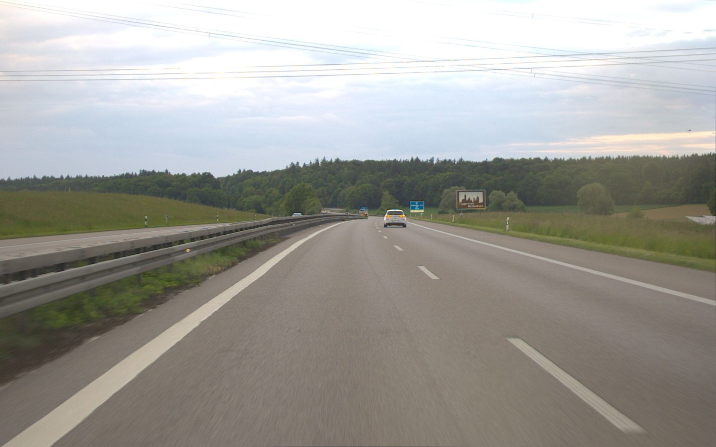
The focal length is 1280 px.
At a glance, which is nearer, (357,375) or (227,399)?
(227,399)

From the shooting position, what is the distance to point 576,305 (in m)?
19.5

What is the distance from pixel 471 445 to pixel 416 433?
56 centimetres

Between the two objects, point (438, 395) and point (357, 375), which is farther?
point (357, 375)

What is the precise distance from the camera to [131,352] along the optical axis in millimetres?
12920

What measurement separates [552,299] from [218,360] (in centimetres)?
929

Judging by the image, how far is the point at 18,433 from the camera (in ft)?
27.4

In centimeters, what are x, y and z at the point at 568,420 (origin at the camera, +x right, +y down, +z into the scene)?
(150, 142, 902)

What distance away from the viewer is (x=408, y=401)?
32.3ft

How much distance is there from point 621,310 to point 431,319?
10.6ft

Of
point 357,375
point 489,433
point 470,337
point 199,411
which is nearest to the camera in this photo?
point 489,433

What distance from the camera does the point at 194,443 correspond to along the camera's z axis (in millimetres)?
8084

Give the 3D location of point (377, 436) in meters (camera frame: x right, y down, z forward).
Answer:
(0.14, 1.41, 8.31)

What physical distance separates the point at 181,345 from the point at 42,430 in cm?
508

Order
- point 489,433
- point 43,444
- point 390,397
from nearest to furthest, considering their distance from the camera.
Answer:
point 43,444 < point 489,433 < point 390,397

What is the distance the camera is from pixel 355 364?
1208 centimetres

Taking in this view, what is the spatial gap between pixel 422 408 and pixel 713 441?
2213 millimetres

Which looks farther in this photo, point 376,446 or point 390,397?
point 390,397

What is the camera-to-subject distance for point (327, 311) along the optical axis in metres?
18.1

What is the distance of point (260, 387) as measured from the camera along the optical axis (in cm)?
1048

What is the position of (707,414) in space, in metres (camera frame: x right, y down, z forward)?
(2.57, 1.42, 9.32)

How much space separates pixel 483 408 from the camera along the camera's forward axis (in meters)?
9.49

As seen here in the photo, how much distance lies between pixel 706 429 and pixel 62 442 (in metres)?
4.29
